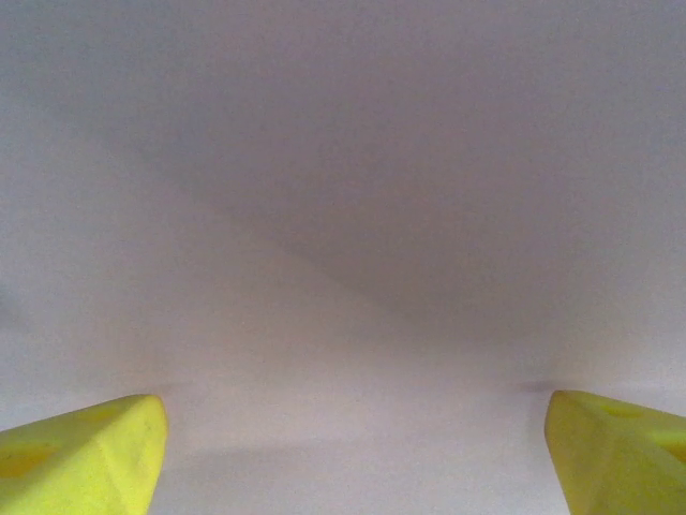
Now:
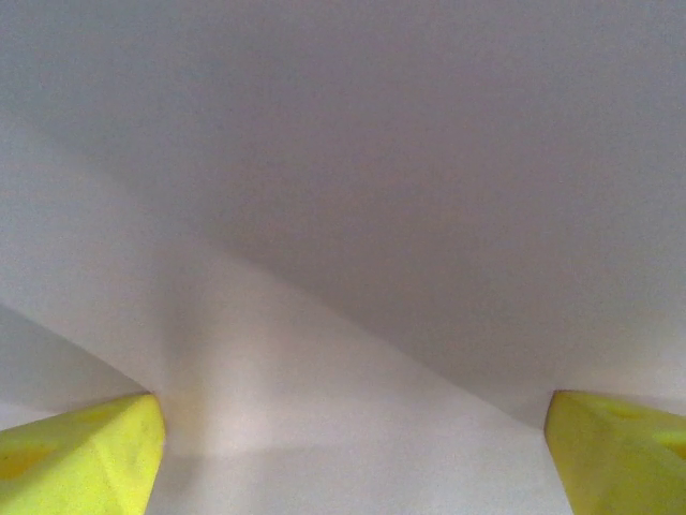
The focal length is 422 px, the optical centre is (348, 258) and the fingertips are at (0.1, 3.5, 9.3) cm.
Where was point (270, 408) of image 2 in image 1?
[272, 403]
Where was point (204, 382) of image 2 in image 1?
[206, 379]
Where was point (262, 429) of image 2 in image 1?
[264, 424]
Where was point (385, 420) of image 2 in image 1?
[382, 414]
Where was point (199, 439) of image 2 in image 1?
[205, 434]
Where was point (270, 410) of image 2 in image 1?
[272, 405]
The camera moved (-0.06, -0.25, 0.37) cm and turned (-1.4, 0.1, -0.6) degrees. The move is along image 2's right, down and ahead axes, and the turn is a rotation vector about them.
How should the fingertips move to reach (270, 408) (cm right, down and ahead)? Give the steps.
Same point in image 1: (272, 403)
Lens distortion: small
Corrected for the turn = (272, 403) rotated by (1.4, -0.1, 0.6) degrees = (270, 391)
Shift in y = 391 - 408 = -17 px
Pixels from centre = 391 - 258 = 133 px
Depth = (focal length * move down - pixels from centre * move ahead) / shift = (422 * (-0.25) - 133 * 0.37) / (-17) = (-105.5 - 49.21) / (-17) = -154.71 / (-17) = 9.1 cm
Right of the camera = (x - centre x) * depth / focal length = (270 - 348) * 9.1 / 422 = -1.7 cm
Down from the camera = (y - centre y) * depth / focal length = (408 - 258) * 9.1 / 422 = 3.2 cm
Offset = (right, down, depth) - fingertips = (-1.7, 3.2, 9.1) - (0.1, 3.5, 9.3) = (-1.8, -0.3, -0.2) cm
Between the fingers? yes
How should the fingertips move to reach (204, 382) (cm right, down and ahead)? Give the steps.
Same point in image 1: (206, 379)
Lens distortion: small
Corrected for the turn = (206, 379) rotated by (1.4, -0.1, 0.6) degrees = (205, 367)
Shift in y = 367 - 382 = -15 px
Pixels from centre = 367 - 258 = 109 px
Depth = (focal length * move down - pixels from centre * move ahead) / shift = (422 * (-0.25) - 109 * 0.37) / (-15) = (-105.5 - 40.33) / (-15) = -145.83 / (-15) = 9.7 cm
Right of the camera = (x - centre x) * depth / focal length = (204 - 348) * 9.7 / 422 = -3.3 cm
Down from the camera = (y - centre y) * depth / focal length = (382 - 258) * 9.7 / 422 = 2.9 cm
Offset = (right, down, depth) - fingertips = (-3.3, 2.9, 9.7) - (0.1, 3.5, 9.3) = (-3.4, -0.6, 0.4) cm
Between the fingers? maybe
